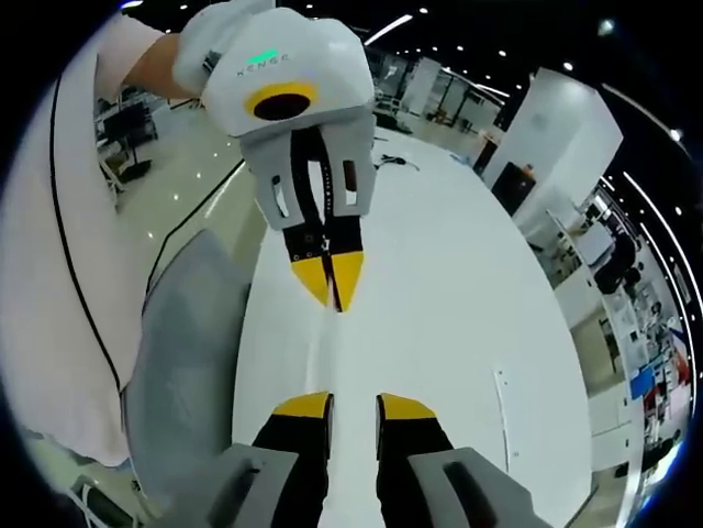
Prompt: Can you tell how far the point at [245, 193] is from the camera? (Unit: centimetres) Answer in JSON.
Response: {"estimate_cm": 213.7}

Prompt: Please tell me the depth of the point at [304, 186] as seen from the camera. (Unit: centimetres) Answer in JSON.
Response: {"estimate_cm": 13.5}

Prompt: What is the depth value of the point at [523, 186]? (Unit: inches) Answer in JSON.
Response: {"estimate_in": 74.6}

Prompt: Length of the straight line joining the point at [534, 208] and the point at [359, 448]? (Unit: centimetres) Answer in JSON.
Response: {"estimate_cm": 282.7}

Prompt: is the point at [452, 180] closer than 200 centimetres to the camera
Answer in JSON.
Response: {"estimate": true}

